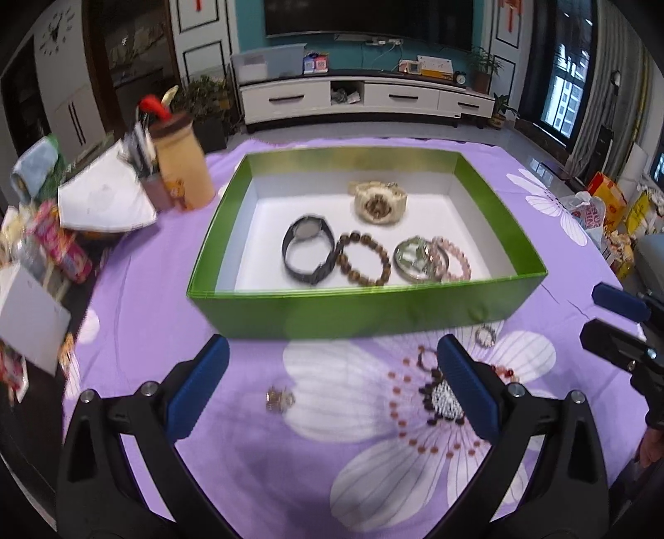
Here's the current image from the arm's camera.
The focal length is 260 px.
What's the range from the camera to the surface at <412, 236>? 28.3 cm
What's the range from the camera to the surface at <348, 393>? 17.7 cm
What's the range from the camera to the surface at <369, 57>? 149.7 cm
What's the range from the camera to the surface at <410, 248>? 26.3 cm
What's the range from the camera to the surface at <177, 349>? 19.6 cm
What's the range from the camera to the surface at <442, 104>? 157.5 cm
Guess how far the surface at <264, 467> is from the lens. 13.7 cm
